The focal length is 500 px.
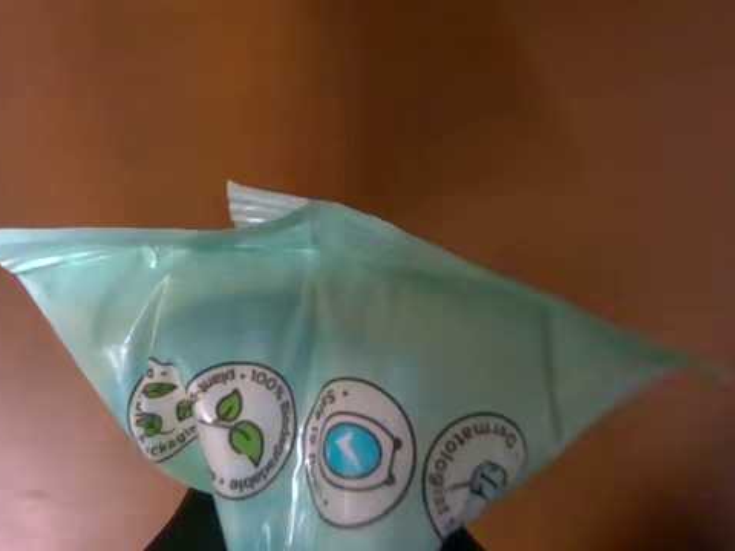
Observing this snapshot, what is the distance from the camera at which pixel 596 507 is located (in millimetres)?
269

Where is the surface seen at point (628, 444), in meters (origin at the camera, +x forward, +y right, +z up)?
(0.260, 0.130, -0.085)

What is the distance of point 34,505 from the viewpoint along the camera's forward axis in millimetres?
152

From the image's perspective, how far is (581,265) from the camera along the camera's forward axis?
206mm

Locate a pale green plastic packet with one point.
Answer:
(336, 352)

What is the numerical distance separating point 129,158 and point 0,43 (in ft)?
0.125

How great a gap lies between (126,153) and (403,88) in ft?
0.274

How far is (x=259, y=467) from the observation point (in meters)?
0.070

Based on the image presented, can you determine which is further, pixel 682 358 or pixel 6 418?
pixel 682 358

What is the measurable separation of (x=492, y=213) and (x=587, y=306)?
68 millimetres

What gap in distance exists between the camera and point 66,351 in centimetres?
14.0

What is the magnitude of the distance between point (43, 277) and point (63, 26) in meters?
0.066

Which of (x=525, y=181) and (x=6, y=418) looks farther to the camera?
(x=525, y=181)

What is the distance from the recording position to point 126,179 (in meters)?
0.131

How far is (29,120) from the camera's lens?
0.387 ft

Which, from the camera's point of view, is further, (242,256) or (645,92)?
(645,92)

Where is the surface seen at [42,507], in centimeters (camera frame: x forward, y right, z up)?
(15.4, -10.8, -7.7)

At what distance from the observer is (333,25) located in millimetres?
139
